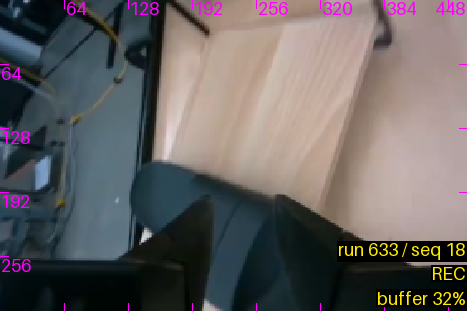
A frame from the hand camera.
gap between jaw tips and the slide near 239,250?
9.6 cm, roughly.
